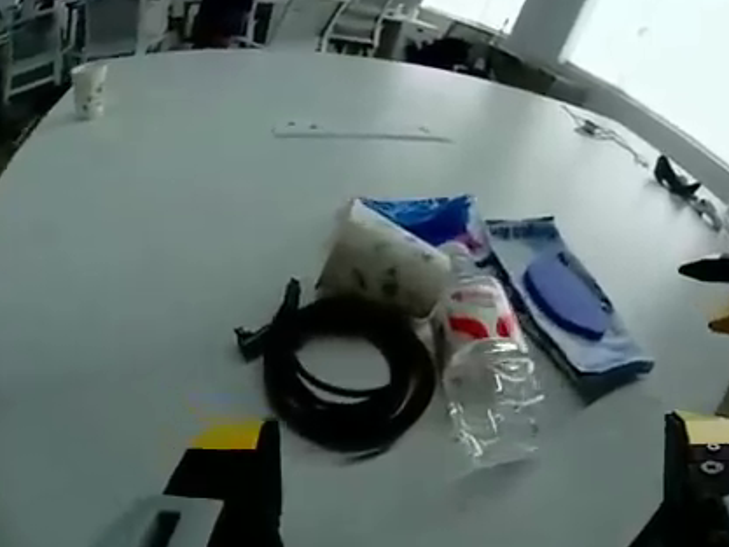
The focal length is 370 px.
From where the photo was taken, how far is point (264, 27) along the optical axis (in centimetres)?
250.8

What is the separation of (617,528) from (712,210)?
1.13 metres

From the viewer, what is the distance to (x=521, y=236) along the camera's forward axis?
1.268ft

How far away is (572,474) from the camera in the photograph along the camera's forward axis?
20.0 cm

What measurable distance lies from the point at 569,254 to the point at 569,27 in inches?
113.44

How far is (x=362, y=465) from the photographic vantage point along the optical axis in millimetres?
197

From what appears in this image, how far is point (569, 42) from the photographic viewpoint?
211.8 cm

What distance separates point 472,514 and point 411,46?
302.5 centimetres

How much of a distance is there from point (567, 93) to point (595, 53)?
495mm

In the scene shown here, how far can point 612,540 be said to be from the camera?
15.8 centimetres

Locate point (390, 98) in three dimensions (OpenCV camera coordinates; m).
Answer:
(0.039, -0.357, 0.703)

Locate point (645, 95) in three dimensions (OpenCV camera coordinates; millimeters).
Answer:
(1794, -1226, 1722)

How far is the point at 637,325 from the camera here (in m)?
0.33

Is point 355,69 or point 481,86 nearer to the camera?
point 355,69

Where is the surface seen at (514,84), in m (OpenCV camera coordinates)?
(1.044, -1.417, 2.324)

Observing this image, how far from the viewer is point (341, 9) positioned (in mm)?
1825

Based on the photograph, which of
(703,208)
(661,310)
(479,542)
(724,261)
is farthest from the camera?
(703,208)

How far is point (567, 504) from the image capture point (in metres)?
0.18

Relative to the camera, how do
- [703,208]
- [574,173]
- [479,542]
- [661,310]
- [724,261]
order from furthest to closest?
[703,208] → [574,173] → [661,310] → [724,261] → [479,542]

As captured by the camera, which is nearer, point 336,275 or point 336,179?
point 336,275

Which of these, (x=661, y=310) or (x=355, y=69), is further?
(x=355, y=69)

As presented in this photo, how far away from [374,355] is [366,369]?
0.046ft

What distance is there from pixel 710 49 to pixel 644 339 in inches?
96.99
